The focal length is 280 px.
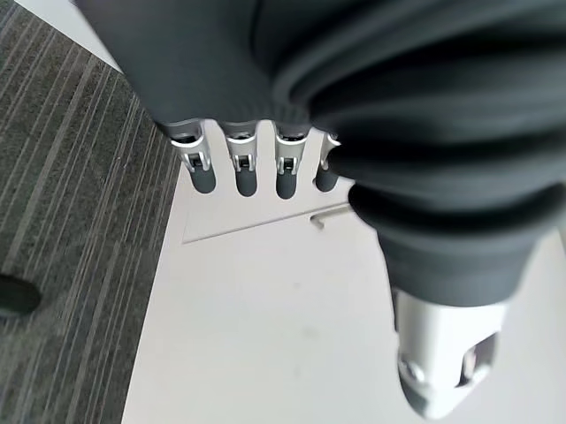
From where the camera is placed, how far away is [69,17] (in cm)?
59.3

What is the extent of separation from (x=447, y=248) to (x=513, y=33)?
3.7 cm

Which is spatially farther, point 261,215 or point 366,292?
point 261,215

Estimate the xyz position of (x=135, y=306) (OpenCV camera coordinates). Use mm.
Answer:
(-342, 177, 622)

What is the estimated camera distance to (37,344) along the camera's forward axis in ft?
1.589

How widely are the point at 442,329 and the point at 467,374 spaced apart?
1.7 cm

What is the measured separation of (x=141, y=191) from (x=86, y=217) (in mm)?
138

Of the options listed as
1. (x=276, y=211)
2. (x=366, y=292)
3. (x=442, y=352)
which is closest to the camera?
(x=442, y=352)

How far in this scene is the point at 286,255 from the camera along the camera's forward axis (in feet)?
1.395

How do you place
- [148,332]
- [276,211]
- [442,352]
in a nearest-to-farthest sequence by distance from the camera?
1. [442,352]
2. [276,211]
3. [148,332]

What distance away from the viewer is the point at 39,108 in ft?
1.805

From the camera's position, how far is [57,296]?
1.703 ft

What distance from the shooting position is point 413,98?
4.6 centimetres

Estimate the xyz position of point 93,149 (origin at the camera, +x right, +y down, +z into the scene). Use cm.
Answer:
(-43.2, -17.6, 61.4)

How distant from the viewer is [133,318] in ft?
2.015

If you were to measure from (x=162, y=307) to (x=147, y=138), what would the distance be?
0.433 metres

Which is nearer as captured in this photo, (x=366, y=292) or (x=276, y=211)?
(x=366, y=292)

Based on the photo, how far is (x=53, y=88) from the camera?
0.575 m

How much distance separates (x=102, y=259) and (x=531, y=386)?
2.296 ft

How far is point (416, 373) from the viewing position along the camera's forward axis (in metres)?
0.077

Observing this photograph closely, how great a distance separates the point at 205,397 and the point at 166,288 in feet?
0.873

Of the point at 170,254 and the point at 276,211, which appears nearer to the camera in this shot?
the point at 276,211

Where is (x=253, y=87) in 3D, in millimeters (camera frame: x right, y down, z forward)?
(-8, -35, 67)
